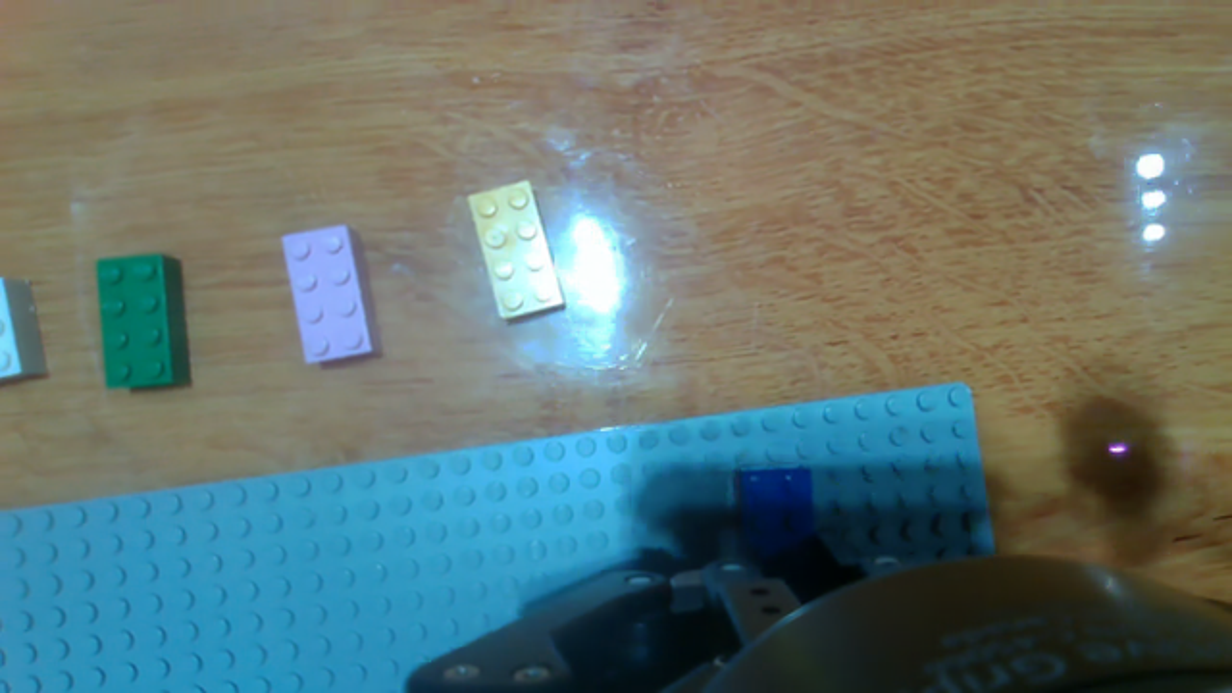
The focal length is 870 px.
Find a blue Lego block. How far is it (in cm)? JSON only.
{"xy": [776, 489], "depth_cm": 20.3}
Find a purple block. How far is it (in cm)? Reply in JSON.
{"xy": [322, 268], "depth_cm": 21.6}
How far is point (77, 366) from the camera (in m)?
0.22
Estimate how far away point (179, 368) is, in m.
0.22
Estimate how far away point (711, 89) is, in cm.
22.8
